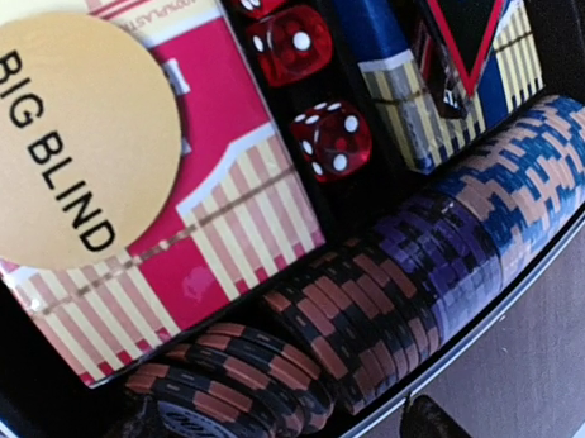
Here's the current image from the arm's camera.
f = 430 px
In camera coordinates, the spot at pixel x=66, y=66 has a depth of 2.5 inches.
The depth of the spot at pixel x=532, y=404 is 9.3 inches.
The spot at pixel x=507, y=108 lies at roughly 4.6 inches from the camera.
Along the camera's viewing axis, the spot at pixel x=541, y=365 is 8.9 inches out.
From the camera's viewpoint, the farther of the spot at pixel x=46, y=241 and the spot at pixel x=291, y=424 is the spot at pixel x=291, y=424.
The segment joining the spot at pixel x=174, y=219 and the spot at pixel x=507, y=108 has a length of 4.0 inches.
